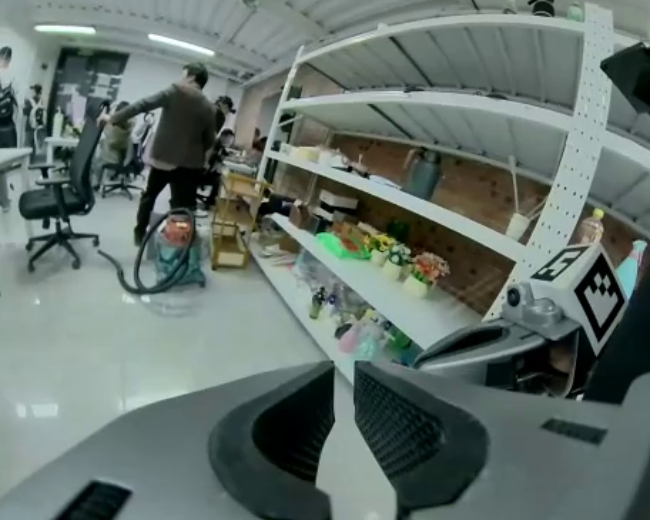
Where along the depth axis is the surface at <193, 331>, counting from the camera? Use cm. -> 114.9 cm
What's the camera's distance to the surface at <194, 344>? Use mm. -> 1073 mm
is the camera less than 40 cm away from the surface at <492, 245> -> no
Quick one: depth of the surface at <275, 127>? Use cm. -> 171.9 cm
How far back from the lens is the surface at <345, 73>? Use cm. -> 149.9 cm
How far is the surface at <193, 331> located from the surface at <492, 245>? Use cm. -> 149.1 cm
